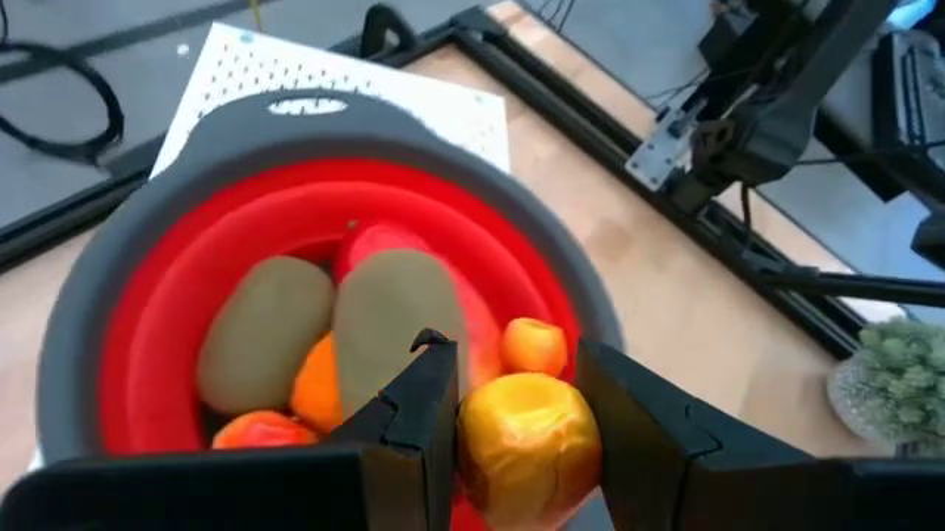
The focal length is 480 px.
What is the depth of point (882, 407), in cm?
45.8
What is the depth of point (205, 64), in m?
0.307
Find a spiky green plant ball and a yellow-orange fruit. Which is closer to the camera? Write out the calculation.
Spiky green plant ball: at (894, 375), depth ≈ 45.3 cm
Yellow-orange fruit: at (530, 432), depth ≈ 8.4 cm
Comparison: 8.4 < 45.3
Closer: yellow-orange fruit
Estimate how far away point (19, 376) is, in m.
0.305
